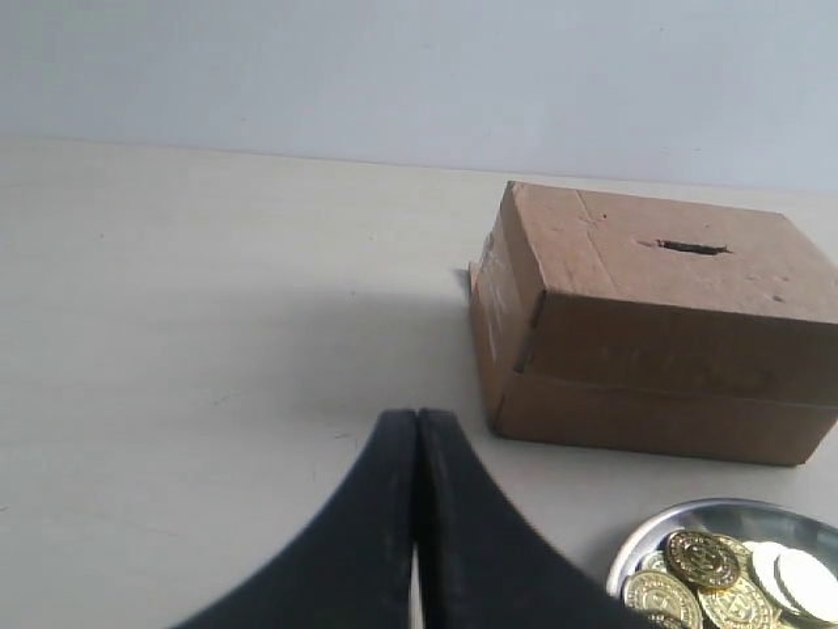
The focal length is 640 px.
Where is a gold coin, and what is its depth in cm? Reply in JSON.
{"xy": [650, 590], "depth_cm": 28.9}
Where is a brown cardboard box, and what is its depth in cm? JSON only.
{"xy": [642, 324], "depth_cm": 32.6}
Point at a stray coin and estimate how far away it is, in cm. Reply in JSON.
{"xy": [740, 606], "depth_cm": 29.6}
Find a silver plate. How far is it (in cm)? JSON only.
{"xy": [746, 520], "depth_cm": 33.6}
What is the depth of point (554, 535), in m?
0.328
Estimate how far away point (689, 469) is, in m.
0.378
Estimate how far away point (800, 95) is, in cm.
71.0
